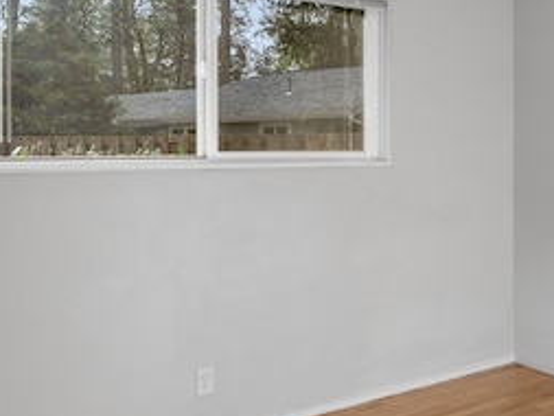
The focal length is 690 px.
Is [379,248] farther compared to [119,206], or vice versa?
[379,248]

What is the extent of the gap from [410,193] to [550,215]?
847 millimetres

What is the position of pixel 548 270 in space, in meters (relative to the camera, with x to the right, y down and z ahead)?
(1.56, 0.37, 3.77)

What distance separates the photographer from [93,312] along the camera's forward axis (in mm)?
3026

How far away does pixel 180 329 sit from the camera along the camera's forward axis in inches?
125

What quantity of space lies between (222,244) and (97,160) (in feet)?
2.06

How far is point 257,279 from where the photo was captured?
3.31m

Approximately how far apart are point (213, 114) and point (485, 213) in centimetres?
169

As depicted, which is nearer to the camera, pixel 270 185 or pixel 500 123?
pixel 270 185

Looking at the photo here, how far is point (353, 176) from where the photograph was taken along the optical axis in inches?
138

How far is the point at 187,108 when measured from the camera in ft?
10.7

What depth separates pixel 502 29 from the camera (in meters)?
3.85

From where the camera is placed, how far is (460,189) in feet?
12.5

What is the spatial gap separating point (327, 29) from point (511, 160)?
1383 millimetres

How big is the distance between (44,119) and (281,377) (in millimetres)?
1547

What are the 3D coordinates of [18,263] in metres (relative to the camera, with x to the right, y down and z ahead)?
(-0.93, 0.19, 2.89)

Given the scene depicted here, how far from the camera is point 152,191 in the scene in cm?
309

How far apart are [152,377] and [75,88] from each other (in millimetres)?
1247

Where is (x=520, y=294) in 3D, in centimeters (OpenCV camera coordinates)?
(146, 53, 399)

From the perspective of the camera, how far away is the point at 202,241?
319 cm
